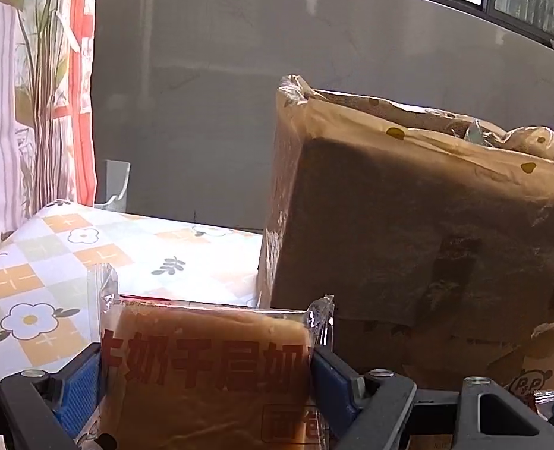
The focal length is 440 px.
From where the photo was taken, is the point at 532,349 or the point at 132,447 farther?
the point at 532,349

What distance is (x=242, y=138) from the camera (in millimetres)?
1577

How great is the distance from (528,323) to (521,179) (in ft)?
0.38

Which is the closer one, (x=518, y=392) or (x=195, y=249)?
(x=518, y=392)

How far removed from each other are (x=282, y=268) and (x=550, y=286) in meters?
0.20

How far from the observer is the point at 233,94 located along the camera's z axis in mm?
1497

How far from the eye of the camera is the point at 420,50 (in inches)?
60.39

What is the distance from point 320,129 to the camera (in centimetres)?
24.0

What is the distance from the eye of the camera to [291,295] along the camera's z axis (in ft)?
0.94

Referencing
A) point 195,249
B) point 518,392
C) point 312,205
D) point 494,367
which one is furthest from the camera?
point 195,249

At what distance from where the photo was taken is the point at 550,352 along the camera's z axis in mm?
313

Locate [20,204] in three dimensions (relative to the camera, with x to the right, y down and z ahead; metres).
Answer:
(-0.364, -0.033, 0.562)

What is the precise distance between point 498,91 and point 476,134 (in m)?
1.56

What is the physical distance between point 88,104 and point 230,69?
767mm

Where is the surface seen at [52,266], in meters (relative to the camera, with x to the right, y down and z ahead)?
(-0.247, 0.045, 0.445)

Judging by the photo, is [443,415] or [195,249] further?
[195,249]

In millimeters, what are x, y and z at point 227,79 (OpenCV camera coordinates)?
(-158, -502, 1470)

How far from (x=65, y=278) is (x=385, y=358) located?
13.01 inches

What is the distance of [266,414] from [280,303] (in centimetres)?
16.3

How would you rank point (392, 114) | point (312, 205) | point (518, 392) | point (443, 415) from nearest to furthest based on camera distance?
point (443, 415), point (312, 205), point (518, 392), point (392, 114)

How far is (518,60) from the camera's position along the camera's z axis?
5.269 ft

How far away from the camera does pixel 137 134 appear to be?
1.50 m

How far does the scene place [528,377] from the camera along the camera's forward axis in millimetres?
324
